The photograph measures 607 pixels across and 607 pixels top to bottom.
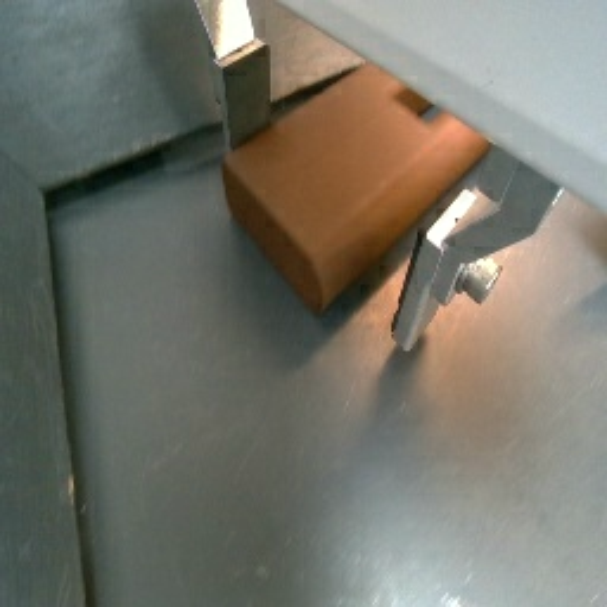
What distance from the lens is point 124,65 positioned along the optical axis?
167mm

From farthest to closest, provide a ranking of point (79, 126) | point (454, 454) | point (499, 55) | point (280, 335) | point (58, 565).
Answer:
point (79, 126), point (280, 335), point (454, 454), point (58, 565), point (499, 55)

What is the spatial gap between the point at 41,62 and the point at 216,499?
6.14 inches

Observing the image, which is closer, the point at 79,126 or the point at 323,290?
the point at 323,290

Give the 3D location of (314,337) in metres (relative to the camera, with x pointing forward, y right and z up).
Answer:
(0.139, 0.007, -0.009)

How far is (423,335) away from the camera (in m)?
0.14

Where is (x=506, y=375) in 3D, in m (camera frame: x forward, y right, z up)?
(0.131, 0.075, -0.019)

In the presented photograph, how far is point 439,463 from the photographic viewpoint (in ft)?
0.39

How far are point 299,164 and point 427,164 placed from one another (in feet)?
0.17

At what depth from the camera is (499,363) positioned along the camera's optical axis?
13.3cm

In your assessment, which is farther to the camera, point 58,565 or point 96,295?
point 96,295

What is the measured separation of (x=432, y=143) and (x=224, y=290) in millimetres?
97

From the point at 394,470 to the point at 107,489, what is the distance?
0.09 metres

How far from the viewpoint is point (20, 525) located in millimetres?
93

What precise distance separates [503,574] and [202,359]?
0.349 ft

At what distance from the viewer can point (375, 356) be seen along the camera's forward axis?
0.444 feet

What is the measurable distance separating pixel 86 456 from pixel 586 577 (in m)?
0.15

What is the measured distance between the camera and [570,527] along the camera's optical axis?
0.11 m

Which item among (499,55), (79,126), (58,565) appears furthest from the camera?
(79,126)

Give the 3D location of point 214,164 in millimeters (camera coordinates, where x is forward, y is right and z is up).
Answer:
(184, -41, 53)

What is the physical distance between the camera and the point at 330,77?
200mm

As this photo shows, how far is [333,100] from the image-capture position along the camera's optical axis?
0.570ft
